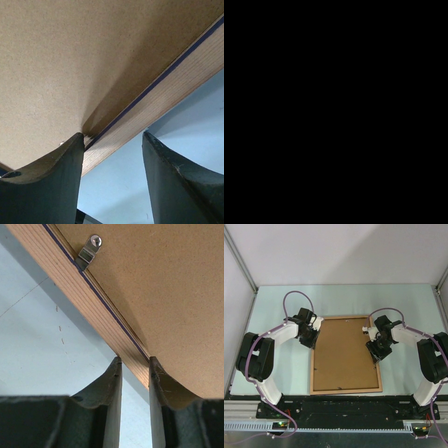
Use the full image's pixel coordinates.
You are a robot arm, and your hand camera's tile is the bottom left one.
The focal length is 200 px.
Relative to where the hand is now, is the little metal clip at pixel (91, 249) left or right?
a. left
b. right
a.
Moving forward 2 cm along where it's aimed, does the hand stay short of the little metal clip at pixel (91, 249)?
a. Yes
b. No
a.
